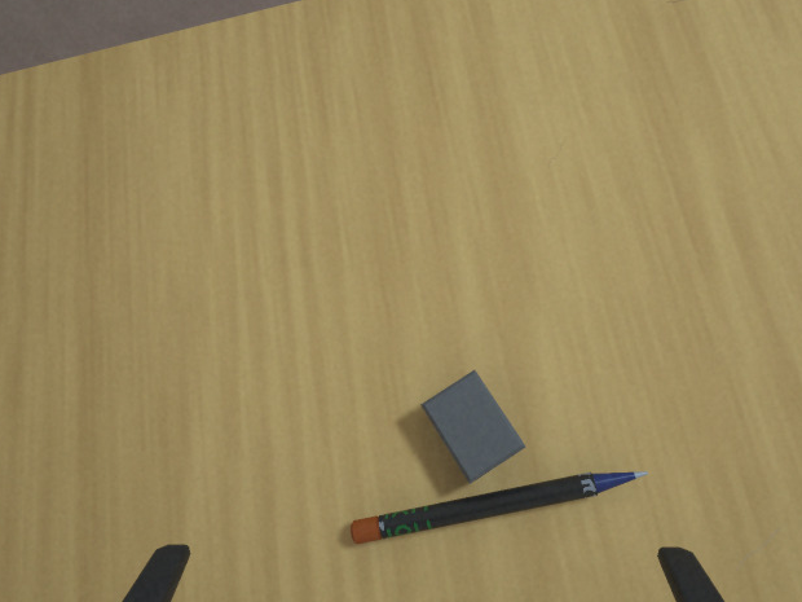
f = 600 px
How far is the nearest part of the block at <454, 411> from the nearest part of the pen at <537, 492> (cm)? 0.4
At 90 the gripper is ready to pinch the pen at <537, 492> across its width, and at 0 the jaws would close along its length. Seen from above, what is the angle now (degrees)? 11
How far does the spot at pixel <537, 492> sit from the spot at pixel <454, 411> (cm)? 3.9
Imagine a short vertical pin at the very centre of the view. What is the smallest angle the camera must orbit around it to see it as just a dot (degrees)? 18
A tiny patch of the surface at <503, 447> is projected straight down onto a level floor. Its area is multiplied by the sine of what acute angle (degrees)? 89
